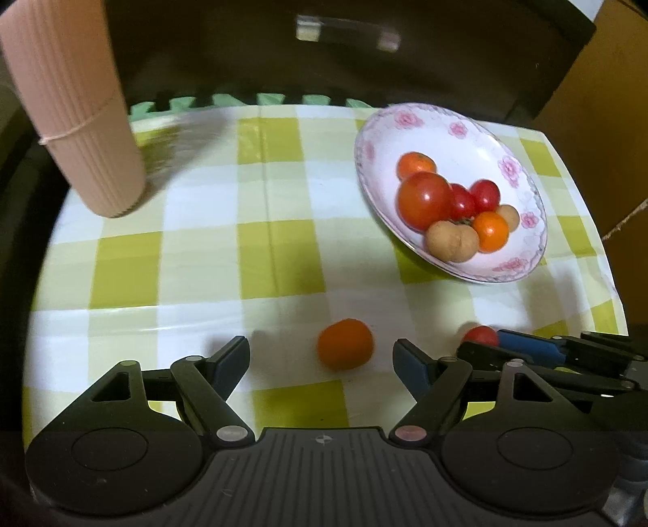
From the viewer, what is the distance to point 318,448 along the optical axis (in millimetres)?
56

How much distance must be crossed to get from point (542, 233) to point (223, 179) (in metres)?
0.270

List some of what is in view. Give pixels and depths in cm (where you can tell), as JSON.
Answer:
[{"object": "ribbed pink cylinder", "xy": [73, 122]}, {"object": "green-and-white checked tablecloth", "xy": [203, 260], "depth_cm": 19.2}, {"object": "orange fruit", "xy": [345, 343], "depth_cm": 16.1}, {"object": "small red tomato", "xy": [480, 335], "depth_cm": 17.1}]

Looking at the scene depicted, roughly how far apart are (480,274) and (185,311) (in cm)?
20.2

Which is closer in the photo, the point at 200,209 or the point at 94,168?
the point at 94,168

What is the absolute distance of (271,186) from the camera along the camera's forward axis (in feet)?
0.735

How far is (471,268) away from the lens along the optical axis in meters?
0.207

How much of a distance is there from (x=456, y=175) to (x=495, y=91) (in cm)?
14.6

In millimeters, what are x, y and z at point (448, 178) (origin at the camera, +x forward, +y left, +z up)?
(249, -114, 87)

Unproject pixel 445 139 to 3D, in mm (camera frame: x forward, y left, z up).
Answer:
(260, -120, 132)

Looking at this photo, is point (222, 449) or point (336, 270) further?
point (336, 270)

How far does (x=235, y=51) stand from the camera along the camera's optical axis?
216 mm

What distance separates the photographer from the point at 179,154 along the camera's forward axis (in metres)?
0.223

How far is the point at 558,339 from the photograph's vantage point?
0.462 feet

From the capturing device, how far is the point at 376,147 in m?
0.230

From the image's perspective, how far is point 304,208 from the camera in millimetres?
221

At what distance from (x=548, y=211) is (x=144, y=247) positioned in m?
0.395
